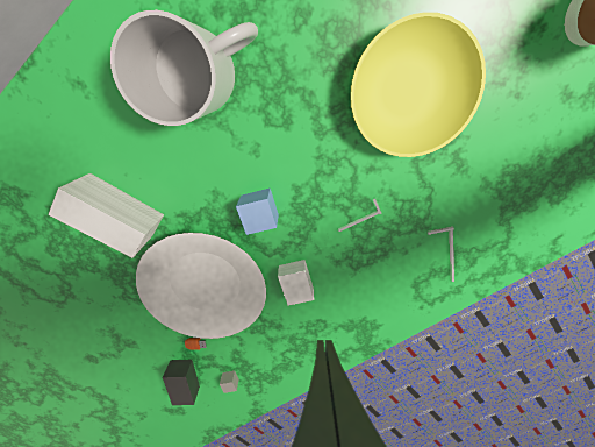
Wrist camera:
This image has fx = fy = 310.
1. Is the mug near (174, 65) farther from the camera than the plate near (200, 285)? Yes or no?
No.
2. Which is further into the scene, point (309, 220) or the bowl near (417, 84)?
Point (309, 220).
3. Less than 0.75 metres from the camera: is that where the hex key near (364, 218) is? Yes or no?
Yes.
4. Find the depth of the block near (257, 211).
0.333 metres.
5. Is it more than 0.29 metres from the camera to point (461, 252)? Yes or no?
Yes.
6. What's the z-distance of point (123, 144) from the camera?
0.338 metres.
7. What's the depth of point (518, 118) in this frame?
0.325 metres.
